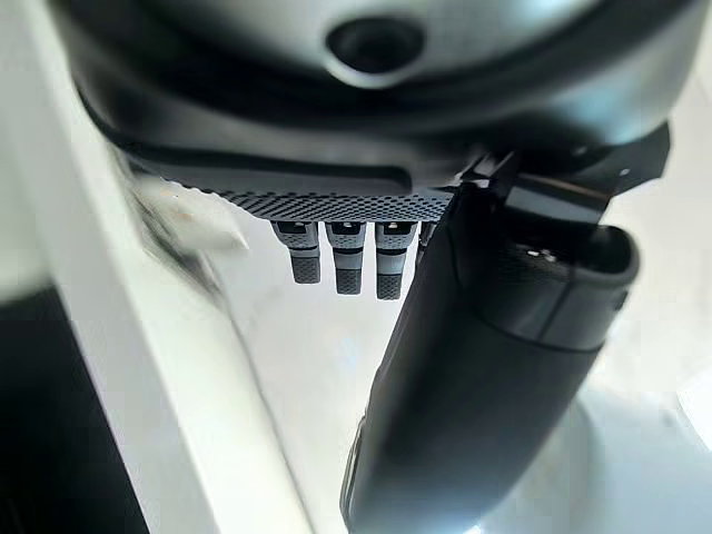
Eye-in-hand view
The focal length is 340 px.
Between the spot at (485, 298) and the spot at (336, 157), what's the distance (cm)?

3 centimetres.

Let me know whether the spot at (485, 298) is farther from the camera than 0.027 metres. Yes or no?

Yes.

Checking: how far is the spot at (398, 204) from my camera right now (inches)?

4 inches.

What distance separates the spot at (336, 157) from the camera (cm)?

5 centimetres.

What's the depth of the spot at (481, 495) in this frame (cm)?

7 centimetres.

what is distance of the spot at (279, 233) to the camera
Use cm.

14 centimetres.

